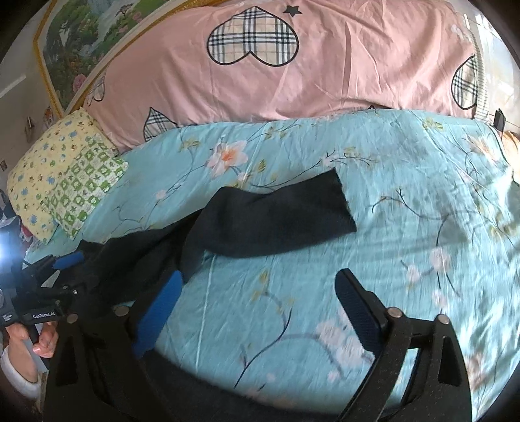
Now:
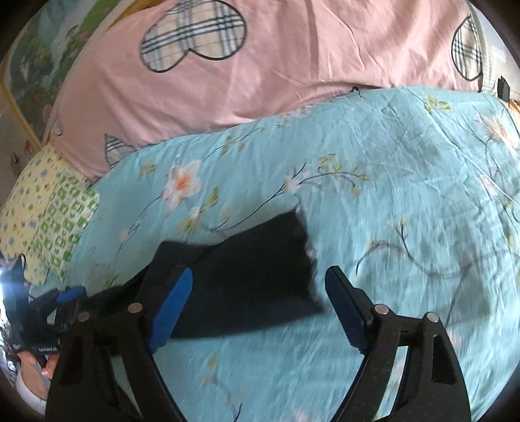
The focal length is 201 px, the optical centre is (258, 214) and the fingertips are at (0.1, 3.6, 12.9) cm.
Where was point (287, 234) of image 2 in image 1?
[328, 183]
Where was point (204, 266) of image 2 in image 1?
[256, 206]
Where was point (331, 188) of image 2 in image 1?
[354, 165]
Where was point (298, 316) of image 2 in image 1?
[336, 236]
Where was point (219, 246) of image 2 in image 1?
[270, 194]
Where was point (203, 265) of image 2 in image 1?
[256, 205]
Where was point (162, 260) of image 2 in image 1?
[218, 202]
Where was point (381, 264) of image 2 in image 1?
[388, 207]
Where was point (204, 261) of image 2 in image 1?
[257, 202]
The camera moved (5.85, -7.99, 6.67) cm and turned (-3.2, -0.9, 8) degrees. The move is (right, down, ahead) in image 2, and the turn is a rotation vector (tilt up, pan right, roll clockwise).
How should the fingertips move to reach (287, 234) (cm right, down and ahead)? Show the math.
Match in image 1: (328, 183)
Lens distortion: small
Corrected for the turn = (328, 183) rotated by (3.2, 0.9, -8) degrees = (327, 161)
Shift in y = 161 − 234 = -73 px
Pixels from centre = 161 − 214 = -53 px
Depth = (focal length × move down − pixels from centre × move ahead) ÷ shift = (201 × (-7.99) − (-53) × 6.67) ÷ (-73) = (-1605.99 − (-353.51)) ÷ (-73) = -1252.48 ÷ (-73) = 17.2 cm
Right of the camera = (x − centre x) × depth ÷ focal length = (287 − 258) × 17.2 ÷ 201 = 2.5 cm
Down from the camera = (y − centre y) × depth ÷ focal length = (234 − 214) × 17.2 ÷ 201 = 1.7 cm
From the fingertips = (right, down, depth) − fingertips = (2.5, 1.7, 17.2) − (0.1, 3.6, 12.9) = (2.4, -1.9, 4.3) cm
Between the fingers? no
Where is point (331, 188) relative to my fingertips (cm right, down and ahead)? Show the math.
Match in image 1: (354, 165)
Lens distortion: too large to triangulate
Depth by eye ≈ 19.1 cm
Right of the camera ≈ 7.4 cm
Down from the camera ≈ -2.6 cm
From the fingertips = (right, down, depth) − fingertips = (7.4, -2.6, 19.1) − (0.1, 3.6, 12.9) = (7.3, -6.2, 6.2) cm
Between the fingers? no
